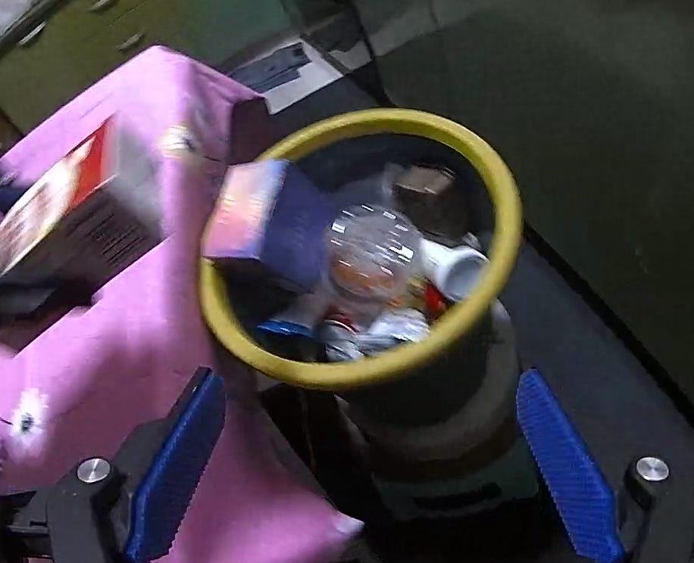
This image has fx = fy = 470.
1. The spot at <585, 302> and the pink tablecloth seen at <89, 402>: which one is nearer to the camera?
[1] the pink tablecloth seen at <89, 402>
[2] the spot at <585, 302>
1
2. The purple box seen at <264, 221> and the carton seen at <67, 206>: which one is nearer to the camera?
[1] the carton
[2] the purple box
1
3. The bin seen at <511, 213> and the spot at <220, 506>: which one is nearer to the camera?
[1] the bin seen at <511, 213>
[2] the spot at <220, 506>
2
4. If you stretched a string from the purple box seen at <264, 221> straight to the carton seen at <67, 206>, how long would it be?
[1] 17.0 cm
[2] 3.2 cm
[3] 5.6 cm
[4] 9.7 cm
1
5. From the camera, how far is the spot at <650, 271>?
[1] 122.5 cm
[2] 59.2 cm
2
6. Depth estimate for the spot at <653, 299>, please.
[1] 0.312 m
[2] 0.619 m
2
